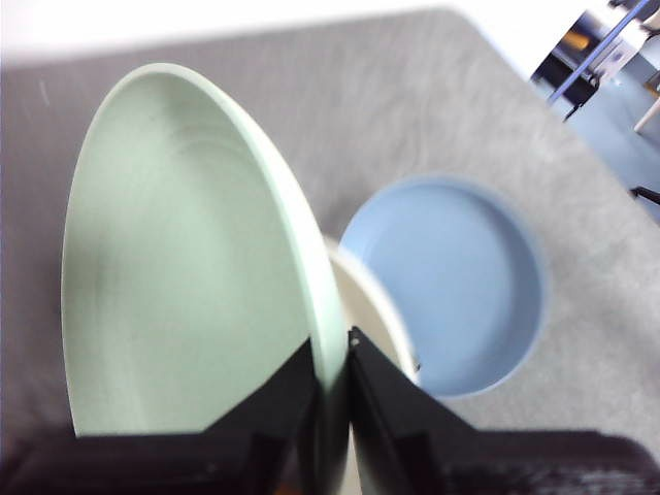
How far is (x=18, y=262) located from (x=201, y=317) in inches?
12.57

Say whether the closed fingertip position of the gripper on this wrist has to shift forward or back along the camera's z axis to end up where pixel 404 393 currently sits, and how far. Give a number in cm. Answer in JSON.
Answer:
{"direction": "back", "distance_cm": 4.1}

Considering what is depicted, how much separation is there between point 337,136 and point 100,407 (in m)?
0.468

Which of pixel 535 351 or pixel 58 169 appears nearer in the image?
pixel 58 169

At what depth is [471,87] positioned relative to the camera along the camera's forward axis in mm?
772

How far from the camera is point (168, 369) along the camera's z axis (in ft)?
0.644

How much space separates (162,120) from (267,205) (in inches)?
2.51

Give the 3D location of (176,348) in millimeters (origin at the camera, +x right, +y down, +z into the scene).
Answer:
(-66, 41, 192)

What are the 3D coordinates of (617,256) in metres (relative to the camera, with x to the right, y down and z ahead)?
(0.408, 0.011, 0.688)

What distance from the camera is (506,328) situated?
0.403 metres

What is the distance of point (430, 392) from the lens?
42.9 centimetres

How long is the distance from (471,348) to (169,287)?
0.305m

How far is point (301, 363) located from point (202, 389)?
9.3cm

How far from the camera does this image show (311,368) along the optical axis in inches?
4.04

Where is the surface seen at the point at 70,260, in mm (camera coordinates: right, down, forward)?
(-123, 5, 217)

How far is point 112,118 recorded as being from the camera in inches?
7.32

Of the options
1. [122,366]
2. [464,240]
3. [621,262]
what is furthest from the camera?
[621,262]

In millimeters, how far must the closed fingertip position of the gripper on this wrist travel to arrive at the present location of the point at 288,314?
21

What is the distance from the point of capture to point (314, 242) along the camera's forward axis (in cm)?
11.0

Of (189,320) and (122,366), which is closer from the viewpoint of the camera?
(189,320)

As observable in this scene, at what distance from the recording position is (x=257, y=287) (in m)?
0.156

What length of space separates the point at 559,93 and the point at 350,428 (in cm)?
171.5

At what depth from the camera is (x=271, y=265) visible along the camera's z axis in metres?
0.149

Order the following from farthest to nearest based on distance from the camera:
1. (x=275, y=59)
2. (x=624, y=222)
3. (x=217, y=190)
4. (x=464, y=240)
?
(x=624, y=222) → (x=275, y=59) → (x=464, y=240) → (x=217, y=190)

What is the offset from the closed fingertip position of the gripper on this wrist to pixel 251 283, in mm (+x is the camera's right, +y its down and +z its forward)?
(-29, -15, 26)

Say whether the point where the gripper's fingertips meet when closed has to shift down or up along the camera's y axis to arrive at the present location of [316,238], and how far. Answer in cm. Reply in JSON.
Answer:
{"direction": "up", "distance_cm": 2.9}

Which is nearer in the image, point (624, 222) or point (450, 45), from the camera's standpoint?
point (624, 222)
